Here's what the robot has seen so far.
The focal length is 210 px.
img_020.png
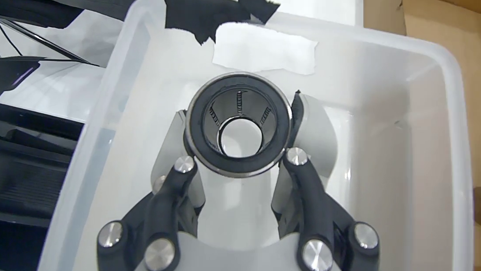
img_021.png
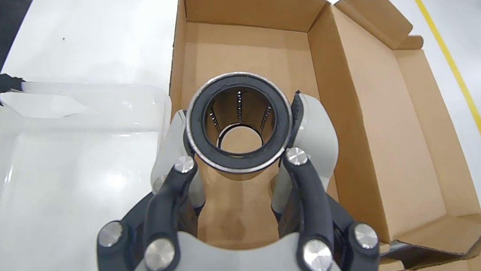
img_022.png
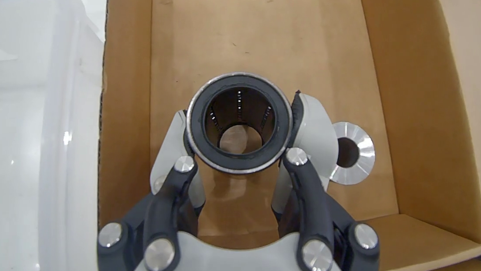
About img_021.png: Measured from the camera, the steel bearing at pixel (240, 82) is 11.1 cm away.
